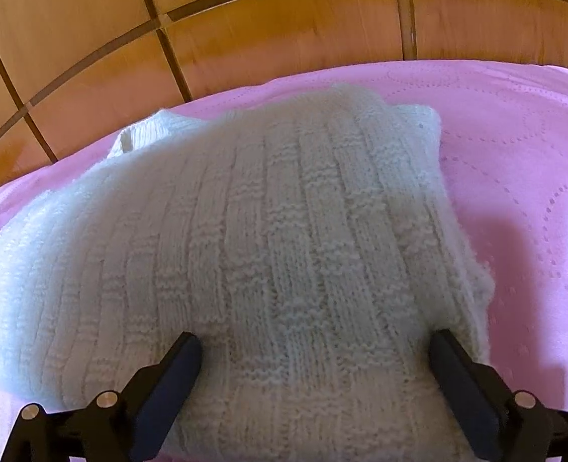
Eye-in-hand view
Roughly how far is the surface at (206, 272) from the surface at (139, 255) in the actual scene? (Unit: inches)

approx 1.5 inches

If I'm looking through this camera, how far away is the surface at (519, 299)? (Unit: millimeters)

115 millimeters from the camera.

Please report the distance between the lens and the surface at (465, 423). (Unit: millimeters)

The camera is 65 millimeters from the surface at (465, 423).

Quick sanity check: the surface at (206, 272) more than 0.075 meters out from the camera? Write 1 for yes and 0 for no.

1

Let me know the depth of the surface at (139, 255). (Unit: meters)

Around 0.131 meters.

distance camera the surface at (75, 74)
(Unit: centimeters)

Somewhere near 42.5 centimeters.

